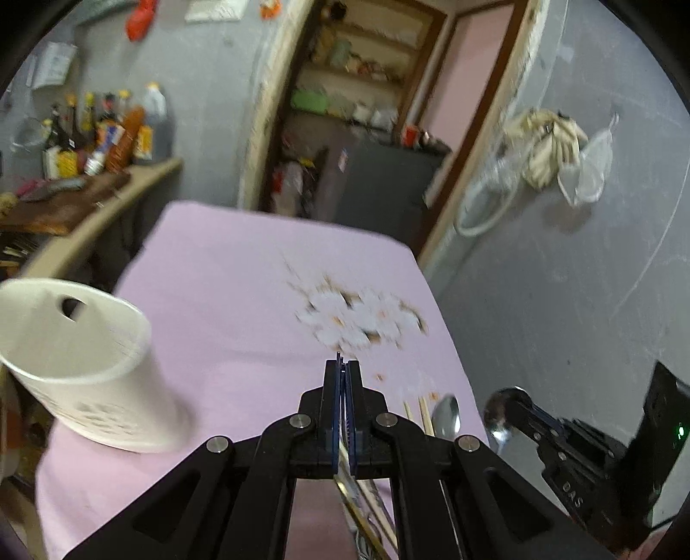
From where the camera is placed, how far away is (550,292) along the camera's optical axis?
0.570 meters

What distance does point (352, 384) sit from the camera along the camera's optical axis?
0.100m

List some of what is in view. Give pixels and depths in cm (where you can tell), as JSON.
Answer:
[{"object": "white perforated utensil holder", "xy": [73, 366]}, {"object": "pink flowered tablecloth", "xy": [242, 276], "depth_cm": 34.9}]

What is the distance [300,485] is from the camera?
0.183m

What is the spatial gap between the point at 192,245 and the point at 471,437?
16.25 inches

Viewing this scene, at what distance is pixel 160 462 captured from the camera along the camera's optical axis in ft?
0.509

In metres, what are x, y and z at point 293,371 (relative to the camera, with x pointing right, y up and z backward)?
(-0.050, -0.074, -0.269)

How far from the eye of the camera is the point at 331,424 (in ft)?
0.253

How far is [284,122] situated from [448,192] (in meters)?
1.331

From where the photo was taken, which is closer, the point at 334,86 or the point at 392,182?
the point at 392,182

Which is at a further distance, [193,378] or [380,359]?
[380,359]

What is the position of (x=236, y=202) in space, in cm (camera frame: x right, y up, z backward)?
(-33.7, 31.5, -77.1)

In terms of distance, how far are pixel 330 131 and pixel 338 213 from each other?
38.09 inches

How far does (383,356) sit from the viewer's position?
1.041 ft

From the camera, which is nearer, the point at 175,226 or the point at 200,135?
the point at 175,226

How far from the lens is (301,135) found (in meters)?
1.673

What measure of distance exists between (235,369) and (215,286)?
0.415ft

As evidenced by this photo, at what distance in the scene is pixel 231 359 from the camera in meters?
0.256
